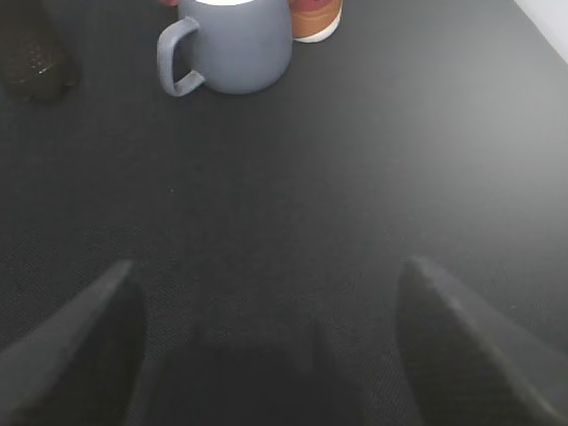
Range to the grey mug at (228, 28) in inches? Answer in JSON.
{"estimate_in": 11.3}
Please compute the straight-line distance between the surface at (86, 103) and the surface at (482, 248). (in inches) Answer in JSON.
{"estimate_in": 10.0}
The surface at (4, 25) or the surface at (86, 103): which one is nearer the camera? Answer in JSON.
{"estimate": "surface at (4, 25)"}
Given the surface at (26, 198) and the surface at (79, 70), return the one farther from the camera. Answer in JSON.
{"estimate": "surface at (79, 70)"}
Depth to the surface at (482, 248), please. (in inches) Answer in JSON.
{"estimate_in": 10.1}
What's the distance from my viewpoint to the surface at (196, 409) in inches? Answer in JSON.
{"estimate_in": 8.7}
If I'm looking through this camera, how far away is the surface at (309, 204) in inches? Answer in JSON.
{"estimate_in": 10.8}
